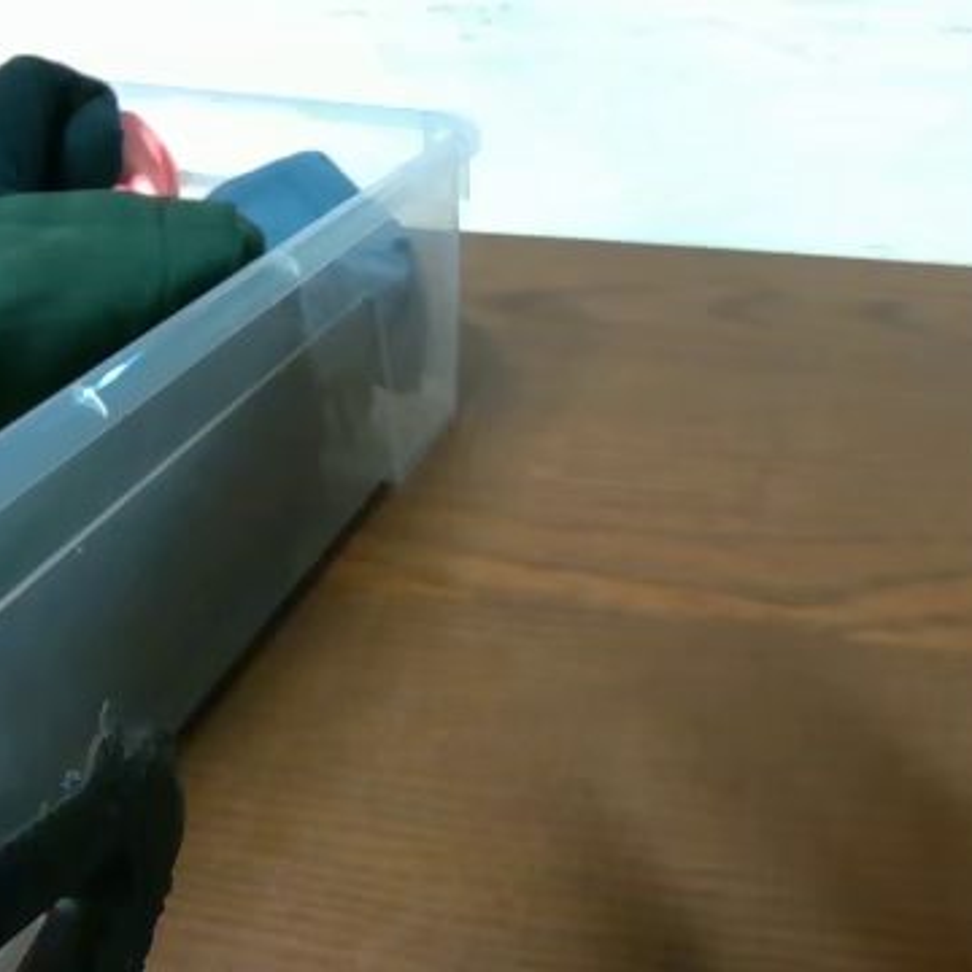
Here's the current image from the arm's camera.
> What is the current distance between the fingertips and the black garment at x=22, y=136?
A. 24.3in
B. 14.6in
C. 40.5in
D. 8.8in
B
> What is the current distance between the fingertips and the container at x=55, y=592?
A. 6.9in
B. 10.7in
A
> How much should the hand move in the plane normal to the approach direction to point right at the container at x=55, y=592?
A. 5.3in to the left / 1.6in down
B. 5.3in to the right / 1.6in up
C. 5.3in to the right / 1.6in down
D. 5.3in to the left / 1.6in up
A
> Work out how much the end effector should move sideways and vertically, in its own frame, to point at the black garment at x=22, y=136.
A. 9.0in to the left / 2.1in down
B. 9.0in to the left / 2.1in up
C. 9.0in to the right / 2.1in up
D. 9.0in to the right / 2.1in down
B
